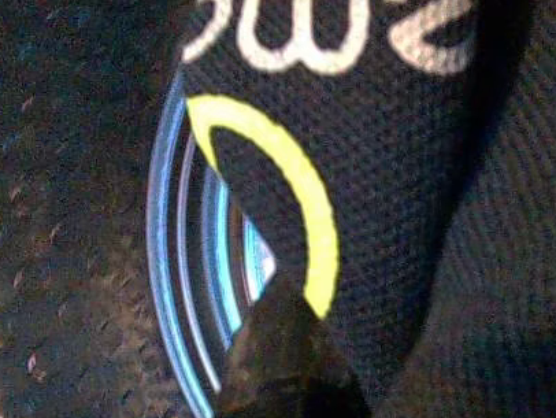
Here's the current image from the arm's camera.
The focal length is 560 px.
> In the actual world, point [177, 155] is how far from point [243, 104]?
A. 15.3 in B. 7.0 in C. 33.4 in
A.
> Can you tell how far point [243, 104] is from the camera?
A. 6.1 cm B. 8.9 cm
A.
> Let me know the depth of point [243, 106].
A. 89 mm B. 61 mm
B.
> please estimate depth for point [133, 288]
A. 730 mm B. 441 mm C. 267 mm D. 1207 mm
B.
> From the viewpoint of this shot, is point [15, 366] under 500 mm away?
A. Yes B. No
A.
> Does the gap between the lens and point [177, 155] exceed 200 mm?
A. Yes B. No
A.
